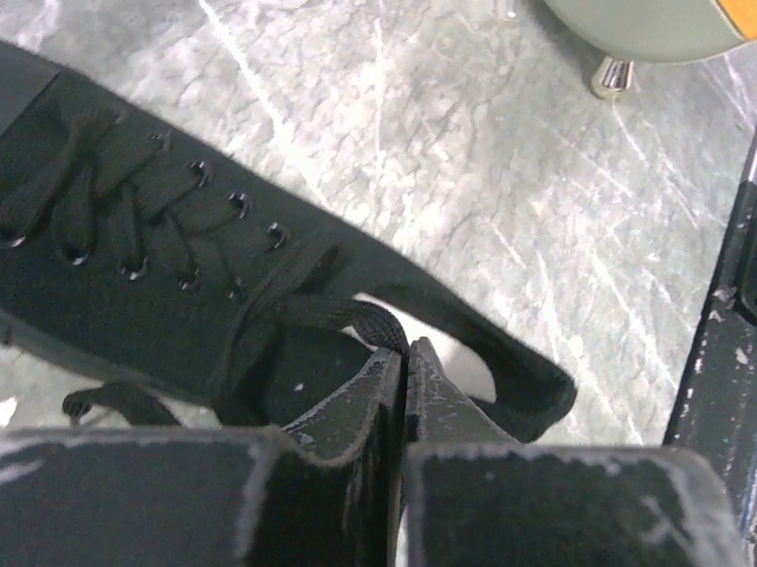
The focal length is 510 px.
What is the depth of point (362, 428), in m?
0.082
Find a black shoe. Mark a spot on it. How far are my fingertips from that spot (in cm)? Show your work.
Where the fingertips would meet: at (409, 346), depth ~ 14.9 cm
Black shoe: at (127, 259), depth ~ 15.9 cm
Ahead = object depth - fingertip depth = 15.9 - 14.9 = 1.0 cm
Right of the fingertips ~ -8.9 cm
Down from the fingertips ~ -2.6 cm
Total distance = sqrt(ahead**2 + right**2 + down**2) = sqrt(1.0**2 + (-8.9)**2 + (-2.6)**2) = 9.3 cm
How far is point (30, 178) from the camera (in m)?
0.150
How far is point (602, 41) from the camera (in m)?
0.306
